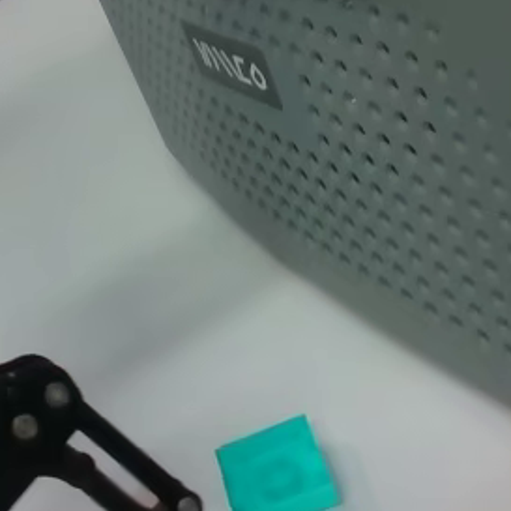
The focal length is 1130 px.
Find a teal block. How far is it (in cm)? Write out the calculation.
Position in the image: (279, 476)
Endpoints: (227, 498), (327, 456)
Apparent span = sqrt((327 - 227)^2 + (498 - 456)^2) = 108 px
True span: about 3.3 cm
Distance = focal length * true span / apparent span = 1130 * 3.3 / 108 = 34.5 cm
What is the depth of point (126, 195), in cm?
52.1
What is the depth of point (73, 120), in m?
0.597
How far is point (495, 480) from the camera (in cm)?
32.7
